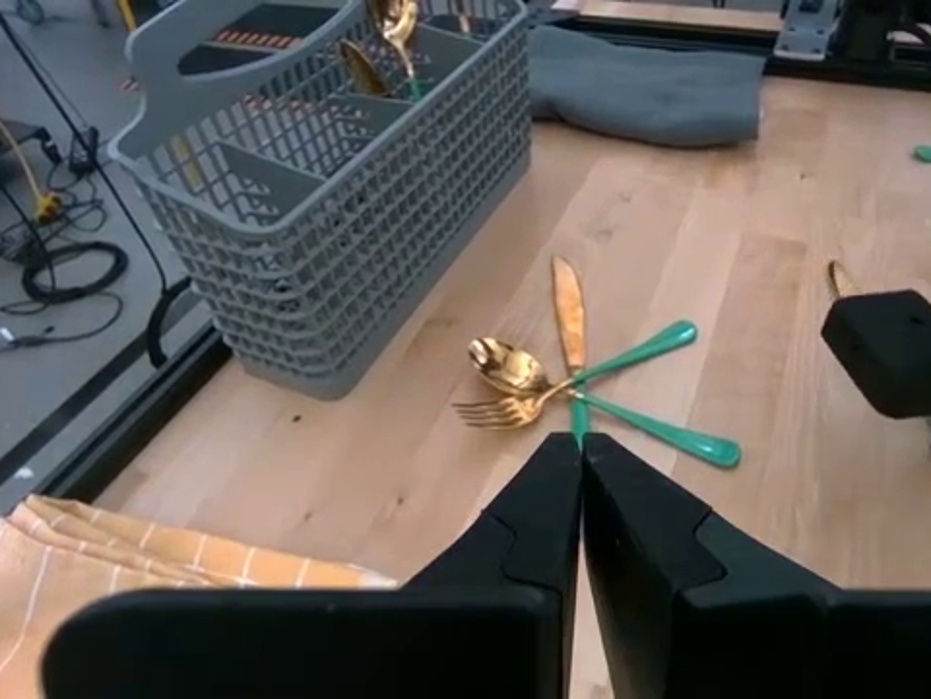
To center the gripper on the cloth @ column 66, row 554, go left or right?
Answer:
left
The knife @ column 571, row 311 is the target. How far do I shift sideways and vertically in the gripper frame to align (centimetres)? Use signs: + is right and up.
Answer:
1.9, -6.4
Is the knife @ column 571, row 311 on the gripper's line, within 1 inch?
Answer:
No.
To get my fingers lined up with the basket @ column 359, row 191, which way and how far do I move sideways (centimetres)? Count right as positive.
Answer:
-10.8
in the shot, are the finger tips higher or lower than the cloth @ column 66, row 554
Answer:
Higher.
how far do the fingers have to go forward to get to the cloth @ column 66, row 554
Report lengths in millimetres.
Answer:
140
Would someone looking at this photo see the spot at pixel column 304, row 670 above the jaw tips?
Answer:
No.
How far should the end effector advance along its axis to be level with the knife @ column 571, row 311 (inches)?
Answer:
12.6
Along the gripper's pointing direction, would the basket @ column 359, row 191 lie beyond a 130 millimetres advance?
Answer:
Yes.
